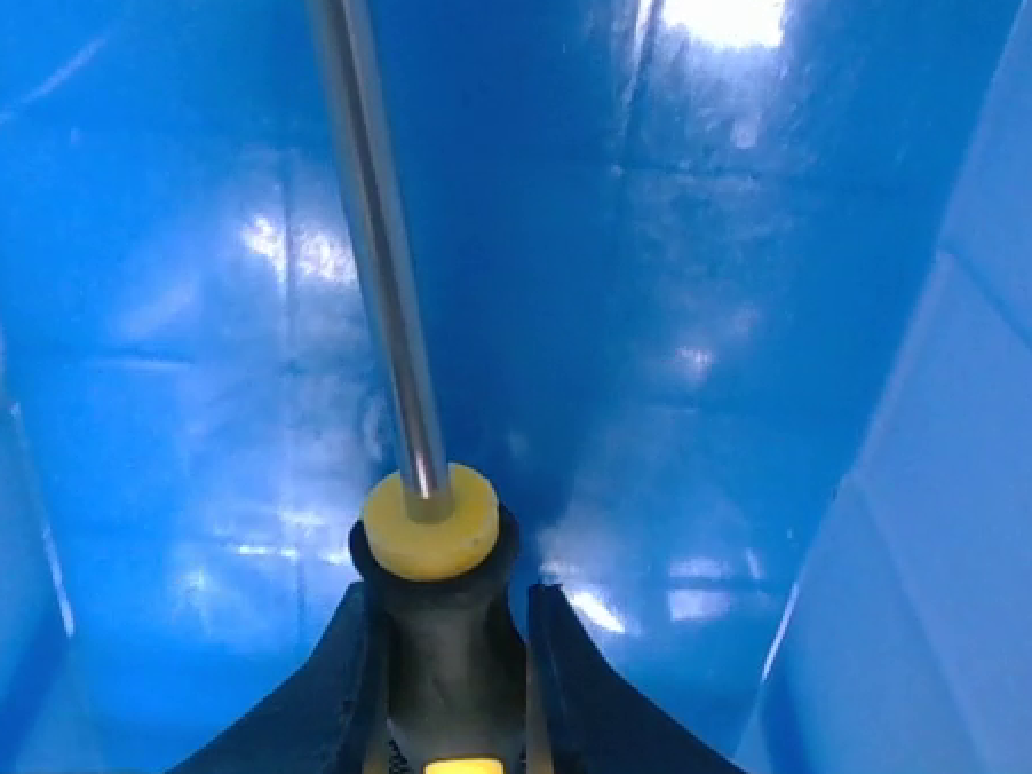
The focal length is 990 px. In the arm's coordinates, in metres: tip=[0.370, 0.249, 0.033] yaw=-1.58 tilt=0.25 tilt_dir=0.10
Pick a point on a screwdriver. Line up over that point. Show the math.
Screwdriver: at (429, 532)
Where the gripper would land: (466, 601)
Gap right in the picture ≈ -0.004 m
Gap up in the picture ≈ 0.024 m
Picture right, in the arm's axes = (cos(yaw), sin(yaw)) = (cos(-1.58), sin(-1.58)) = (-0.009, -1.000)
Picture up, in the arm's axes = (-sin(yaw), cos(yaw)) = (1.000, -0.009)
Move = gap right · picture right + gap up · picture up = -0.004 · (-0.009, -1.000) + 0.024 · (1.000, -0.009) = (0.024, 0.004) m
New position = tip + move = (0.370, 0.249) + (0.024, 0.004) = (0.394, 0.253) m
Distance to move = √(0.024² + 0.004²) = 0.024 m
Lined up to begin with (within 0.02 m)? 0.024 ≥ 0.02, so no
